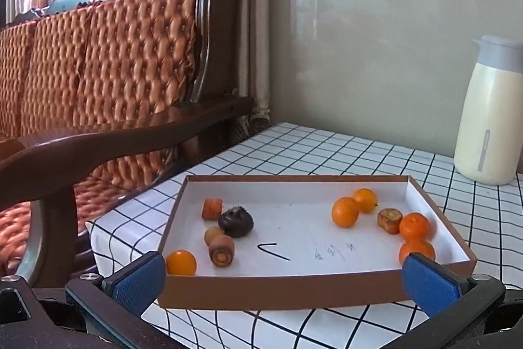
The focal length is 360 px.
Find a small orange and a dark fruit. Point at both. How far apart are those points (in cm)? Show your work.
Small orange: pixel (345, 212), depth ≈ 45.7 cm
Dark fruit: pixel (235, 221), depth ≈ 43.7 cm
Difference in the image plane ≈ 13.9 cm
Depth difference = 45.7 - 43.7 = 2.0 cm
Total distance = √(difference in the image plane² + depth difference²) = √(13.9² + 2.0²) = 14.0 cm
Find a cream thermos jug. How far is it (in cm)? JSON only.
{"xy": [492, 125], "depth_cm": 56.3}
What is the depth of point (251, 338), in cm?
32.6
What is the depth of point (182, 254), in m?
0.362
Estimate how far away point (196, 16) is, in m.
0.761
